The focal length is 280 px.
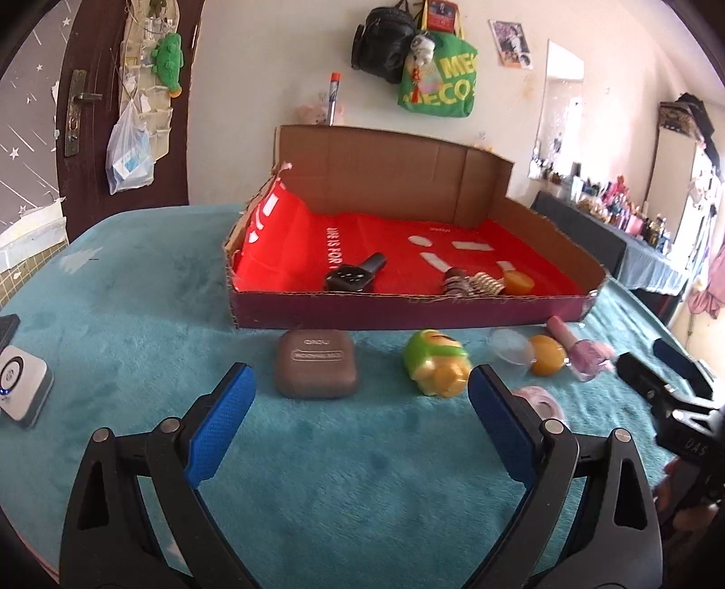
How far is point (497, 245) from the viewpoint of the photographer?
394mm

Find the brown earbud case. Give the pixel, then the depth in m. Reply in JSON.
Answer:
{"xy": [315, 369], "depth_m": 0.151}

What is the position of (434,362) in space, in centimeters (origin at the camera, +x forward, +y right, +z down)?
(15.0, 4.2, 4.1)

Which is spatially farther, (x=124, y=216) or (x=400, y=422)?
(x=124, y=216)

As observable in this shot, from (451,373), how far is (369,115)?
47.88 inches

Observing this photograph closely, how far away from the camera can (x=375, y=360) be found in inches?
7.27

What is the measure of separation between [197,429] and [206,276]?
0.694ft

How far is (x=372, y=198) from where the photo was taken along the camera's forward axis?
40.6 centimetres

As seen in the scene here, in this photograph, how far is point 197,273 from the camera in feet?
0.81

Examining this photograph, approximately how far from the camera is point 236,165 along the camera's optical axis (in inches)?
44.70

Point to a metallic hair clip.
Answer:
(475, 284)

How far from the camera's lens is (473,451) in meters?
0.13

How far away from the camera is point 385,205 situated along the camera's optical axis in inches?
16.36

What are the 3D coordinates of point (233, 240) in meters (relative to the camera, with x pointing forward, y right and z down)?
(0.174, -0.086, -0.033)

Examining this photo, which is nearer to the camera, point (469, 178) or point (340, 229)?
point (340, 229)

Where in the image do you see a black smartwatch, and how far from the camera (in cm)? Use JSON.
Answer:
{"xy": [353, 276], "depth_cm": 22.8}

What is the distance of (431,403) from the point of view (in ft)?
0.52

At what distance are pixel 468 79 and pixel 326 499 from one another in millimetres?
1273

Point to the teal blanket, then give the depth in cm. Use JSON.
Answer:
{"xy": [317, 475], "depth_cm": 11.2}

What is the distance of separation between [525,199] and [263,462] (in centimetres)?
162.8
